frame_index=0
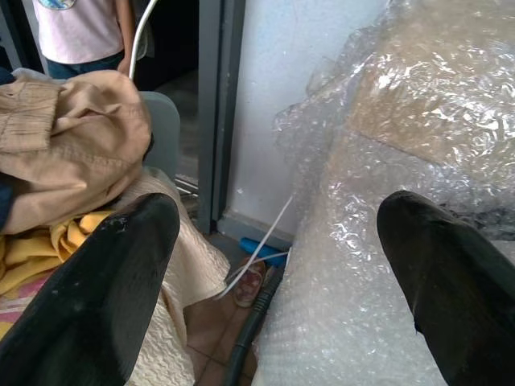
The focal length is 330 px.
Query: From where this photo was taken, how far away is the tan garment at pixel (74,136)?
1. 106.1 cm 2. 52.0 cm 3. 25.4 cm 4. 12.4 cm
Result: 3.
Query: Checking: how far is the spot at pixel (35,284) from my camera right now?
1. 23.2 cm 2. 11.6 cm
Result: 1.
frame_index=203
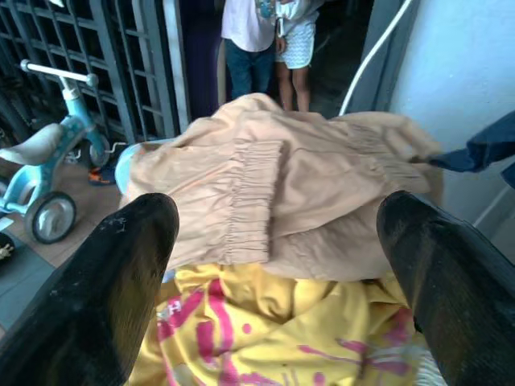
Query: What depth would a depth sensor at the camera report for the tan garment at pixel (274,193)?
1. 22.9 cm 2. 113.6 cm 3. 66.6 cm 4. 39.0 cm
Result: 1.
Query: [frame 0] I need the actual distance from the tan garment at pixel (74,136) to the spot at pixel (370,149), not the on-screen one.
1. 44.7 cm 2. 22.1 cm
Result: 2.
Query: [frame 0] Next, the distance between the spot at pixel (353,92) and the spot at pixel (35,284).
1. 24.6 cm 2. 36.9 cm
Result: 1.
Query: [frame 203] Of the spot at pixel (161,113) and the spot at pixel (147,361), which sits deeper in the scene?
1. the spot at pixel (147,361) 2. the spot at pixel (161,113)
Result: 2.
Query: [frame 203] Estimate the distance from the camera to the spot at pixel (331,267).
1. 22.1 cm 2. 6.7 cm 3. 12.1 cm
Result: 1.
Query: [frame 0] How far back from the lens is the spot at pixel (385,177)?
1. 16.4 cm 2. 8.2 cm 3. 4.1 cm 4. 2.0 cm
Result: 1.
